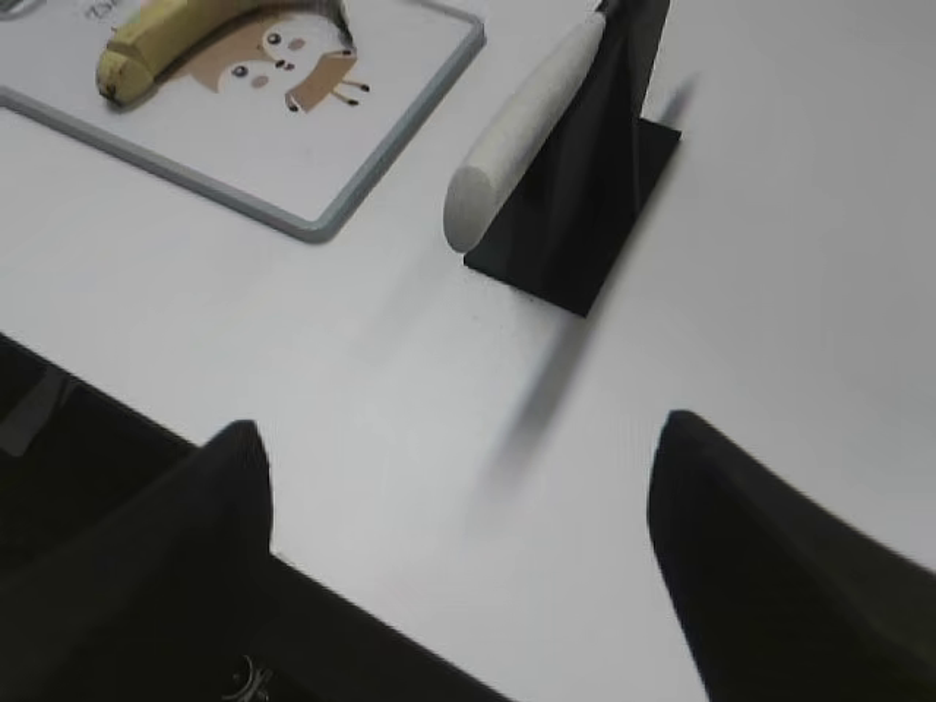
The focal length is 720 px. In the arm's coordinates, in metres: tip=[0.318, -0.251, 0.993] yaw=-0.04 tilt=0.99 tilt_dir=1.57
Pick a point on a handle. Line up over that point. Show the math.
Handle: at (527, 125)
Where the gripper would land: (484, 658)
Gap right in the picture ≈ 0.023 m
Gap up in the picture ≈ 0.158 m
Picture right, in the arm's axes = (cos(yaw), sin(yaw)) = (cos(-0.04), sin(-0.04)) = (0.999, -0.040)
Picture up, in the arm's axes = (-sin(yaw), cos(yaw)) = (0.040, 0.999)
Move = gap right × picture right + gap up × picture up = 0.023 × (0.999, -0.040) + 0.158 × (0.040, 0.999) = (0.029, 0.157) m
Target = tip + move = (0.318, -0.251) + (0.029, 0.157) = (0.347, -0.094) m
Distance to move = √(0.029² + 0.157²) = 0.160 m
Lined up before the move (within 0.02 m)? 0.160 ≥ 0.02, so no
